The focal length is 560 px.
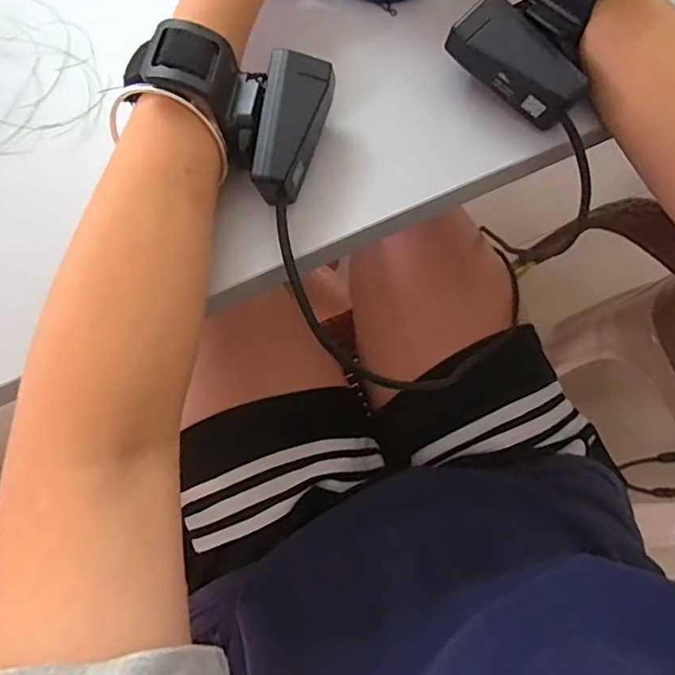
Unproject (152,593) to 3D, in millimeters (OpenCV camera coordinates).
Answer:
(-63, 84, 202)

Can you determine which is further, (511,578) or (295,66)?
(511,578)

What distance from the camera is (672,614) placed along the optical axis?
296 millimetres

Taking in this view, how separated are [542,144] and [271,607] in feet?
1.095

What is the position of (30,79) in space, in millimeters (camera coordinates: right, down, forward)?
(-174, -147, 299)

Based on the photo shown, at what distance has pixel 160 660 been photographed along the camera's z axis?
7.04 inches

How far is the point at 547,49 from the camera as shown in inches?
10.11

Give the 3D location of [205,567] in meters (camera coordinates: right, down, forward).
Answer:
(-0.108, 0.183, 0.488)

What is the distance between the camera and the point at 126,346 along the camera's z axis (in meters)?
0.212

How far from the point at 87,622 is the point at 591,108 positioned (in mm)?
308

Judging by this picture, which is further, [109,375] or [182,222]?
[182,222]

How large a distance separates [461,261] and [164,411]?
1.160ft

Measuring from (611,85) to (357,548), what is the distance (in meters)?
0.331

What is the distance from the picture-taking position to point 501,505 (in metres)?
0.433

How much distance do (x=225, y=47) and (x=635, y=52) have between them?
191mm

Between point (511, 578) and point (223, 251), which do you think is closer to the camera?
point (223, 251)

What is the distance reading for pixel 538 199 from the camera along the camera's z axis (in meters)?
0.684

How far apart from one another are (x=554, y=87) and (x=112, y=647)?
0.938 ft

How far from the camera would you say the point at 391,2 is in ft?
1.010

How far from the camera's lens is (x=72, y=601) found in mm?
184

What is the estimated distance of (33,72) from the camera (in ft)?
0.982

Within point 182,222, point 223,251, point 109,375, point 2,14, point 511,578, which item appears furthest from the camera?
point 511,578

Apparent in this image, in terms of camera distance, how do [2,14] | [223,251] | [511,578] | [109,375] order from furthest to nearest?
[511,578], [2,14], [223,251], [109,375]
